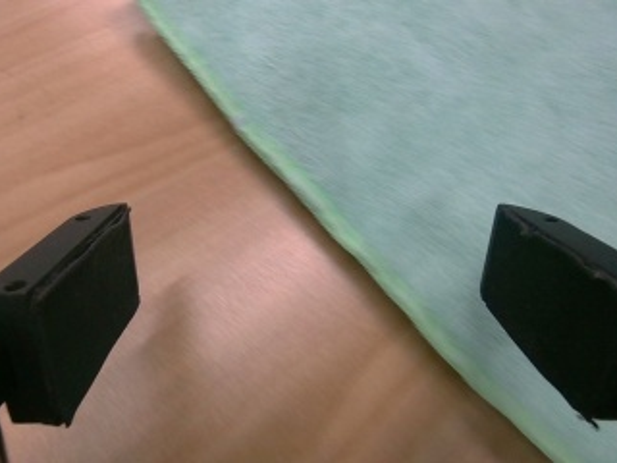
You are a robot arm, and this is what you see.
From this vantage point, how far off is the cloth seen at x=500, y=116, in cm?
Answer: 14.9
What's the depth of pixel x=243, y=292 in this frame, in cm?
Answer: 11.9
distance from pixel x=172, y=222 to the cloth seen at x=500, y=116, in cm?
Answer: 11.7
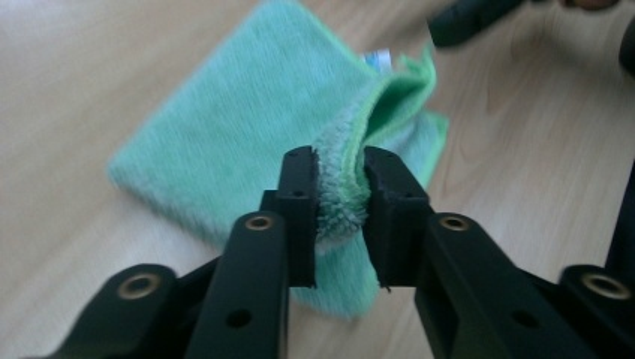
From this vantage point, how far off is the cloth seen at x=255, y=112, in cm?
Answer: 16.9
What's the depth of pixel x=625, y=201 in this frame, in cm?
Answer: 20.1
distance from the cloth seen at x=255, y=112 to pixel x=274, y=272, in cm?
Answer: 12.1
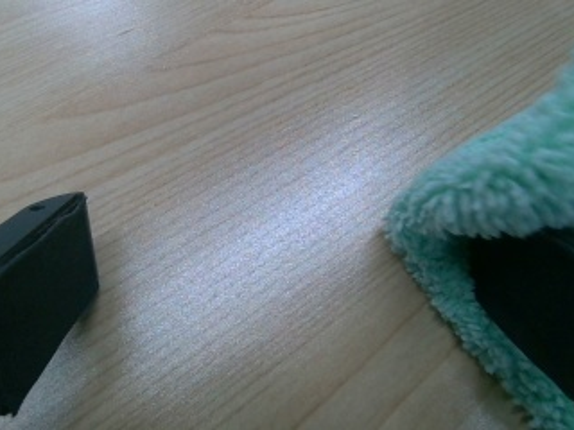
From this vantage point, how far off is the towel seen at x=537, y=169, in cm?
Answer: 7.9
What's the depth of pixel x=542, y=292 in this frame, in cm?
Answer: 7.3
distance from pixel x=104, y=47 to pixel x=508, y=113, in cm?
Answer: 13.0
